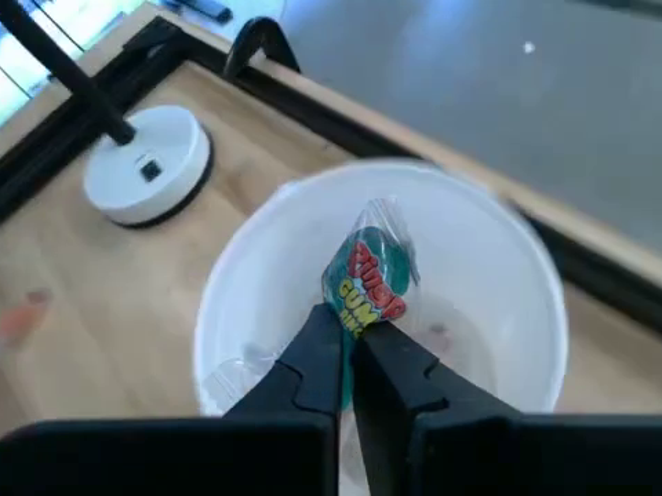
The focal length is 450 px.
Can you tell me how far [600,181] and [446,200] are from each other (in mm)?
1247

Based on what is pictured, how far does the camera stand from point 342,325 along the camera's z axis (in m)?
0.093

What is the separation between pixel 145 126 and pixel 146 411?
267 millimetres

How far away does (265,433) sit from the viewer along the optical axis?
0.035m

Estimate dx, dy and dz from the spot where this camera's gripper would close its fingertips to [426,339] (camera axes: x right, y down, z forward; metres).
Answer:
(0.053, 0.036, 0.162)

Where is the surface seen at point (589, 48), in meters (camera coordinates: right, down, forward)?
(0.823, -0.636, 1.467)

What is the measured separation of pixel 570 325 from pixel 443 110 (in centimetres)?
136.9

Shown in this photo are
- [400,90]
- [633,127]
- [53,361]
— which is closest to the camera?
[53,361]

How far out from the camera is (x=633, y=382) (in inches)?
9.52

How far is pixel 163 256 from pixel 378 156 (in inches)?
7.82

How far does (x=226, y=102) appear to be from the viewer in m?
0.451

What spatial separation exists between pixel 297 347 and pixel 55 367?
35.8 centimetres

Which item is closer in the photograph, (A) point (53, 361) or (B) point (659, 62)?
(A) point (53, 361)

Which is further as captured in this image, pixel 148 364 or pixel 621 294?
pixel 148 364

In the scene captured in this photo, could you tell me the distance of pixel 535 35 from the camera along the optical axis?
155.6cm

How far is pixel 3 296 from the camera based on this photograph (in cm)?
40.9

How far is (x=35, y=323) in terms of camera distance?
0.382 metres

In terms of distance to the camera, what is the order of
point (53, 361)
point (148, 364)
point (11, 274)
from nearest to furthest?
point (148, 364), point (53, 361), point (11, 274)

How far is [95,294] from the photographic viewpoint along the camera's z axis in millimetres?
378

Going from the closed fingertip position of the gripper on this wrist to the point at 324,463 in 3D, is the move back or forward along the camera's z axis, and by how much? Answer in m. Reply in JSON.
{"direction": "back", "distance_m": 0.073}

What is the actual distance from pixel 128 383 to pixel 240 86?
0.300 meters

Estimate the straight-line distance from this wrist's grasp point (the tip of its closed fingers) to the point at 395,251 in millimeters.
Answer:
22

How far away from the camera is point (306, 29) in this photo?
1.954 m

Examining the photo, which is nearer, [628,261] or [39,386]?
[628,261]

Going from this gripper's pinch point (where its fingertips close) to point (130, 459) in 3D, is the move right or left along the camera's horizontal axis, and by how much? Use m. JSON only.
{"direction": "left", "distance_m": 0.020}

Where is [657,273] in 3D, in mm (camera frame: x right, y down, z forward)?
(180, 14, 256)

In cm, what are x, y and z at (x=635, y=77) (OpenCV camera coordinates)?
(89.7, -50.4, 136.6)
